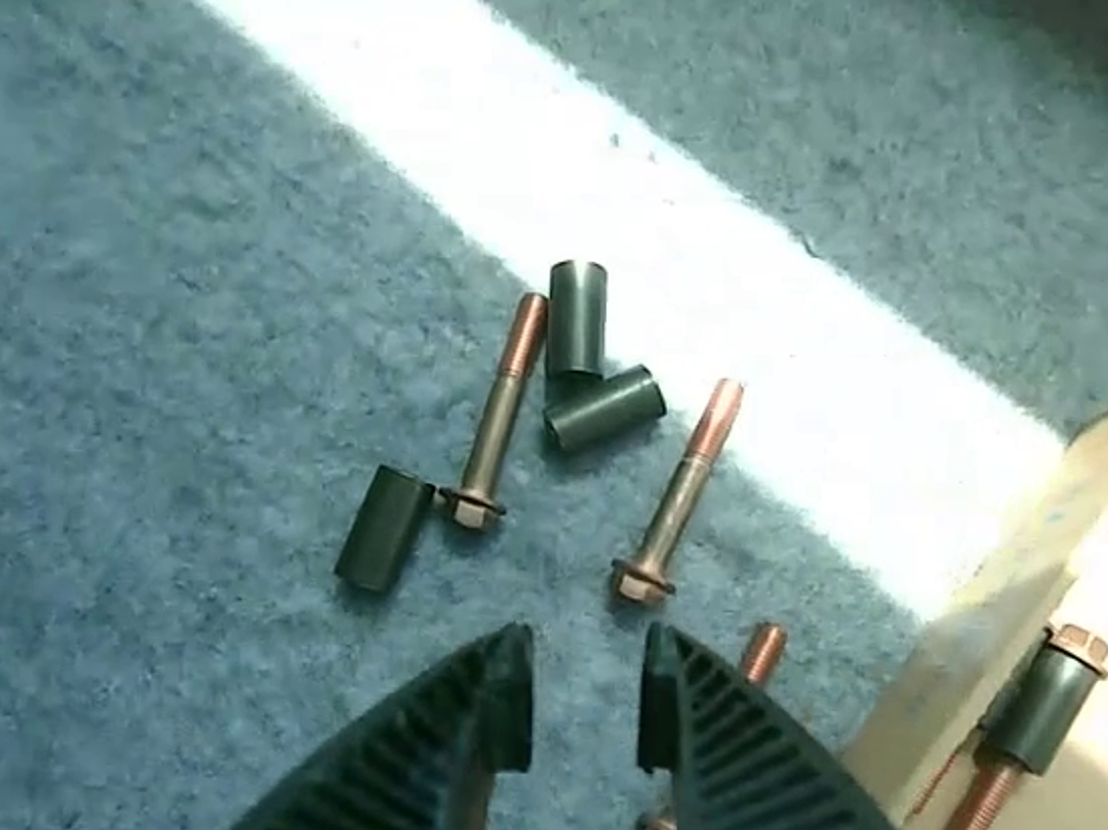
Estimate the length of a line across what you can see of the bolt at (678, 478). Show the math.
Physical size: about 6.4 cm
Endpoints: (634, 600), (705, 405)
Size in the image = sqrt((705 - 634)^2 + (600 - 405)^2) = 208 px
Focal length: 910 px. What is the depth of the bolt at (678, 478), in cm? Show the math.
Depth = focal length * physical size / size in the image = 910 * 6.4 / 208 = 28.0 cm
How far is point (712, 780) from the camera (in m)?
0.096
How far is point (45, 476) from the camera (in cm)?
26.3
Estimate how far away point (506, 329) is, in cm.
28.0
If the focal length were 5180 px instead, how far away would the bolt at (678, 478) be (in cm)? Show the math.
Depth = focal length * physical size / size in the image = 5180 * 6.4 / 208 = 159.4 cm
